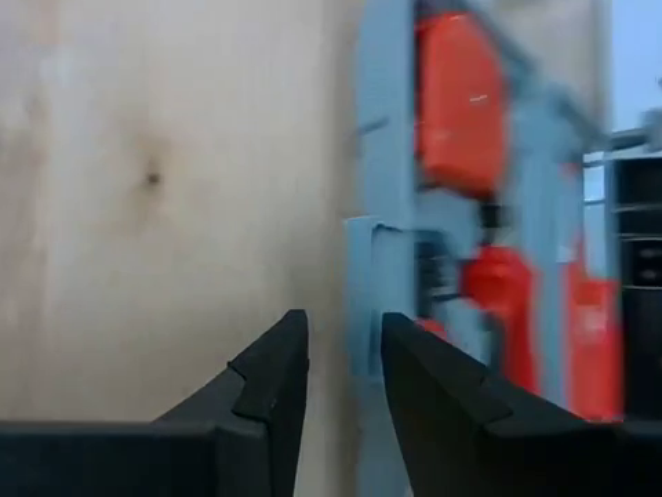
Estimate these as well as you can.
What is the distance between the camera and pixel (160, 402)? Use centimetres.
9.5 centimetres
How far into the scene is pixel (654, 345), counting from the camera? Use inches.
15.8 inches
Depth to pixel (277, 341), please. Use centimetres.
8.5 centimetres
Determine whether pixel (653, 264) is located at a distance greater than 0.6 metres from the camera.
no
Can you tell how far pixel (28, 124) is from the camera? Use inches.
3.1 inches
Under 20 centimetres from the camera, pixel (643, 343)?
no
